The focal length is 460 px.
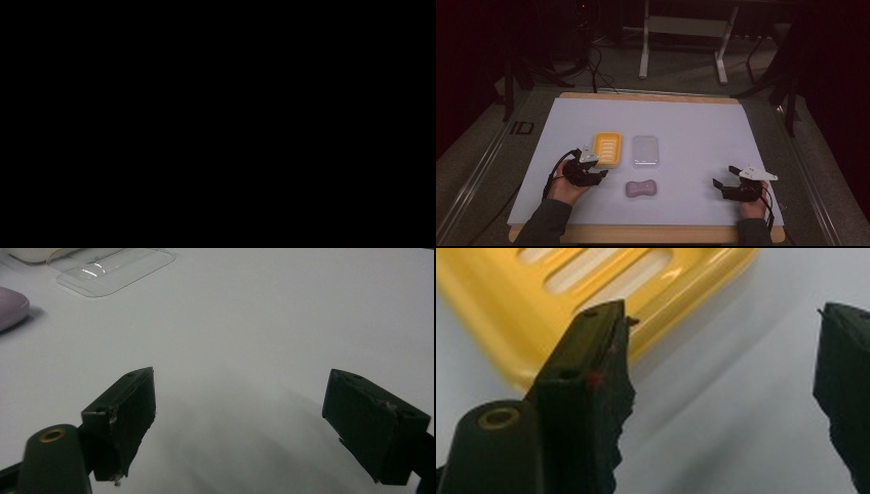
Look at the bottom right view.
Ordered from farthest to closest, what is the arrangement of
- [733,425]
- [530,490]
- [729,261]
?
1. [733,425]
2. [729,261]
3. [530,490]

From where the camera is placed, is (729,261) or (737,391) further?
(737,391)

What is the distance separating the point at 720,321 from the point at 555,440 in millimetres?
98

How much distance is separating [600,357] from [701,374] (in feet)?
0.262

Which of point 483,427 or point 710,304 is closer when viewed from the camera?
point 483,427

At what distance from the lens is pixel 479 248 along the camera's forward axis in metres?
0.171

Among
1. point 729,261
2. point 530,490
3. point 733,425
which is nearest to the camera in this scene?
point 530,490

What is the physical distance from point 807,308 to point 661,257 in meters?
0.055

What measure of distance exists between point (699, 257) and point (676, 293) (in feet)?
0.125

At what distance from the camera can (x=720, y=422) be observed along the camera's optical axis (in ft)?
0.496

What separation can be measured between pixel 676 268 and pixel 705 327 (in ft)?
0.078

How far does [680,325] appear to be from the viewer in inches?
6.40

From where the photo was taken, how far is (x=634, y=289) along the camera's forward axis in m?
0.162

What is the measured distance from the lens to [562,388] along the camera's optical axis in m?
0.074

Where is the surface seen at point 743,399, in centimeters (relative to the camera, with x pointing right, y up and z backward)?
(3.0, -0.9, -15.2)

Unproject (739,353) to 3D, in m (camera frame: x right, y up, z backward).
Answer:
(0.030, 0.006, -0.157)

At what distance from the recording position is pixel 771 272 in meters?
0.165

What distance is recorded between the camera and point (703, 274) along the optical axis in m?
0.128

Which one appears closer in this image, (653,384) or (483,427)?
(483,427)

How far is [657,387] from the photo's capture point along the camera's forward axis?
6.20 inches

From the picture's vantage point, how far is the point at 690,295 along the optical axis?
0.423 feet

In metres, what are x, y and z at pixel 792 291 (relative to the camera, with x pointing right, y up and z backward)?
(0.051, 0.029, -0.162)

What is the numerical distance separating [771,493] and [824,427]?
0.027 metres
